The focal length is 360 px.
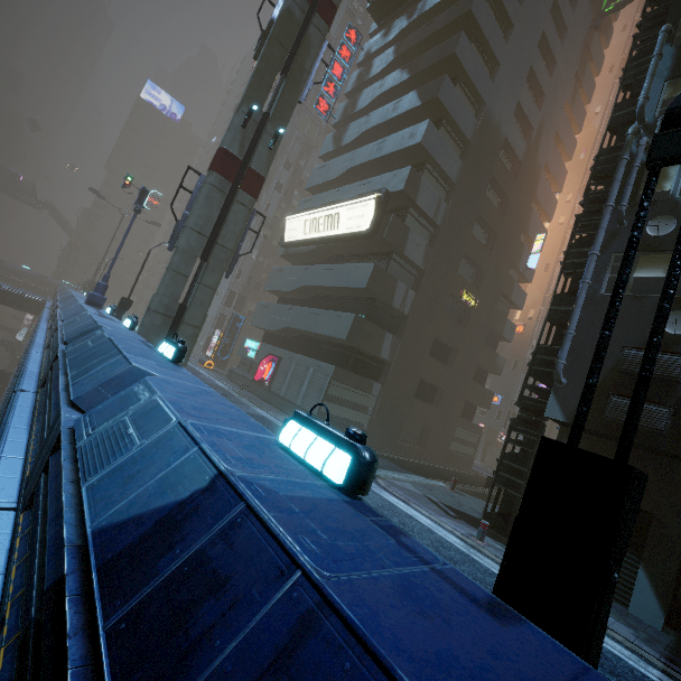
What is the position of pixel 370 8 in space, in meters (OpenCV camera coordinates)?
(2.16, -23.75, 25.93)

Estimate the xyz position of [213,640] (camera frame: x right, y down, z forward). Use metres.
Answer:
(-0.56, 1.33, 1.58)

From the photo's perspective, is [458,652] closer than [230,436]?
Yes

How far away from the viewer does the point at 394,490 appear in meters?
12.4

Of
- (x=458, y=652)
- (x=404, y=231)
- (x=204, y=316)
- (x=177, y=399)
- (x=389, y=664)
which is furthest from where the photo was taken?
(x=404, y=231)

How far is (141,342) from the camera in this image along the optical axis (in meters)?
9.64

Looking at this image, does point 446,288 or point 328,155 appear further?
point 328,155

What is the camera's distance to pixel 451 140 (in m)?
22.6

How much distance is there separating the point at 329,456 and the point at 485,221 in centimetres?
2614

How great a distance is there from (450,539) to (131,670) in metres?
9.60

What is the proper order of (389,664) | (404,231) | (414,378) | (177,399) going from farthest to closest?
(414,378) > (404,231) > (177,399) > (389,664)

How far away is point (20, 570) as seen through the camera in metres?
3.42

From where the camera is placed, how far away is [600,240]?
10.3 m

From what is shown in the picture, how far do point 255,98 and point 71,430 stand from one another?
51.7 feet

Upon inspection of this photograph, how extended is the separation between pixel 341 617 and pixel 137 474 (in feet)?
7.30

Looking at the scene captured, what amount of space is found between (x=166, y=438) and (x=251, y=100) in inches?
645

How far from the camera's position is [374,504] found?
10.0 m

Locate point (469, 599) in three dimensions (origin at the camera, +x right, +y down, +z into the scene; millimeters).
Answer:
(723, 1447, 1965)

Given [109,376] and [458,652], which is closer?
[458,652]

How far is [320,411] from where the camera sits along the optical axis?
1871 centimetres

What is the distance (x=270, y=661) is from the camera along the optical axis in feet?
4.67

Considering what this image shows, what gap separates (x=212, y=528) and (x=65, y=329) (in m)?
12.6

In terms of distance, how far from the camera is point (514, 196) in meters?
27.1
